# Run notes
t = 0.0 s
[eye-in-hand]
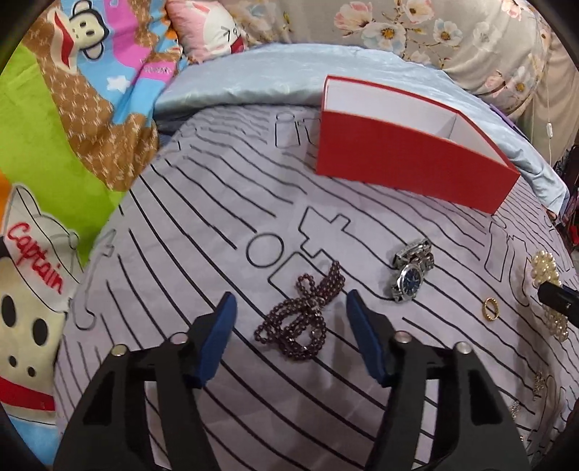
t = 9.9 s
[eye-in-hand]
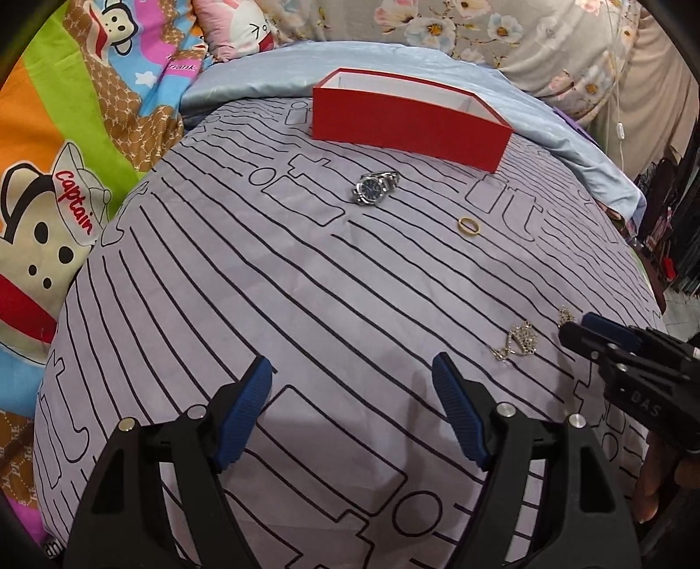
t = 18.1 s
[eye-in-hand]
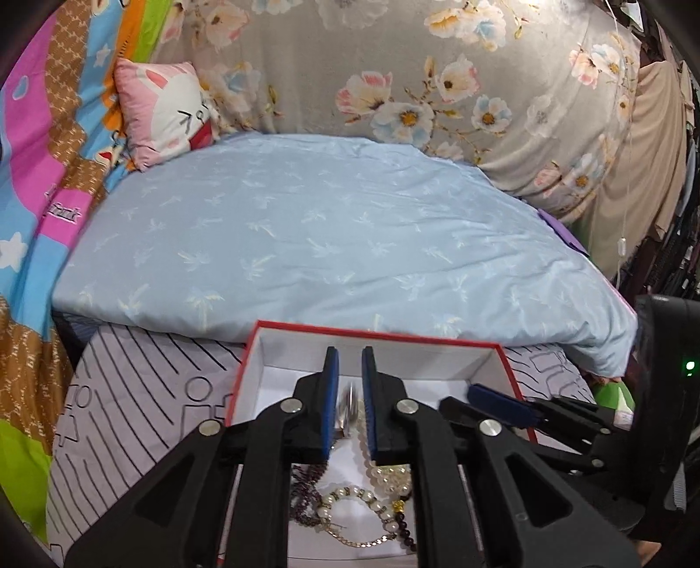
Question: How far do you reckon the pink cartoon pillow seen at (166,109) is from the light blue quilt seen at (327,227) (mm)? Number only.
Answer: 604

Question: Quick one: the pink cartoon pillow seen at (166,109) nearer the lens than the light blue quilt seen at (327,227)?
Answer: No.

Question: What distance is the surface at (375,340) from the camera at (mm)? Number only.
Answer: 222

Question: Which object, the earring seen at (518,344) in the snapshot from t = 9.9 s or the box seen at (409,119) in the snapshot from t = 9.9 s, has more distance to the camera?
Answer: box

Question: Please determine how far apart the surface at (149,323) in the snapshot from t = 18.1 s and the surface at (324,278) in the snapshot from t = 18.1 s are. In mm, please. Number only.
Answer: 205

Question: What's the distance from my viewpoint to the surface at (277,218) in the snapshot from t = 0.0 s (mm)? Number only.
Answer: 169

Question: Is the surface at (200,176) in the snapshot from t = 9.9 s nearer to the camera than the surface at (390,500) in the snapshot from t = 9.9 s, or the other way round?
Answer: surface at (390,500) in the snapshot from t = 9.9 s

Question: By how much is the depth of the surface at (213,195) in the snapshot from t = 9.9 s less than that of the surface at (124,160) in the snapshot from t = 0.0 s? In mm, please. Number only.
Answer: 51

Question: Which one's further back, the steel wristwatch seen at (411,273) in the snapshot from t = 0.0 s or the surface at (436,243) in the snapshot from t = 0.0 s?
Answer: surface at (436,243) in the snapshot from t = 0.0 s

